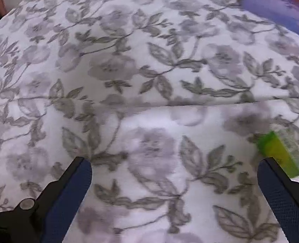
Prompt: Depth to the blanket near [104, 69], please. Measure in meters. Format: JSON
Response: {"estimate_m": 0.317}

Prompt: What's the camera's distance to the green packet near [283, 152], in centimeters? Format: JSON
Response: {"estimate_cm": 21.0}

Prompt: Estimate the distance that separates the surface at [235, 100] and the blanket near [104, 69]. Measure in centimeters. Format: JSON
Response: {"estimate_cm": 19.9}

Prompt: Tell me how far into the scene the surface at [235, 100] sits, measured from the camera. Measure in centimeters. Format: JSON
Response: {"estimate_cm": 28.4}

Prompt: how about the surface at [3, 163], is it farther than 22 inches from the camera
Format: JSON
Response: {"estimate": false}

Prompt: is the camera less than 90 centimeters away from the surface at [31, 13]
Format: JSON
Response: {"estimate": true}

